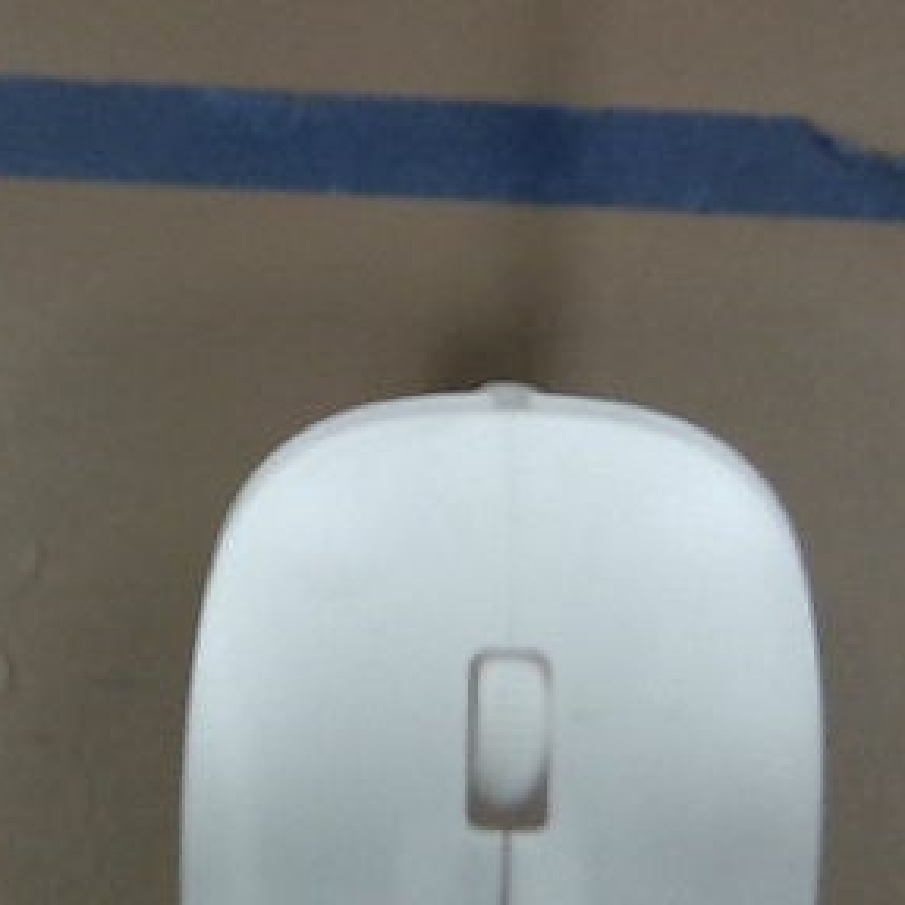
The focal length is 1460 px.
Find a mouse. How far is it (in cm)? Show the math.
Position in the image: (504, 777)
Edge pixels: (183, 809), (818, 809)
Size in the image = 818 − 183 = 635 px
Actual size ≈ 6.1 cm
Distance = focal length × actual size ÷ size in the image = 1460 × 6.1 ÷ 635 = 14.0 cm
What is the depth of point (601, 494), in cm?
13.9
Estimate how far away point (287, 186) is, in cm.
15.0
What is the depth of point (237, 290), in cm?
15.4
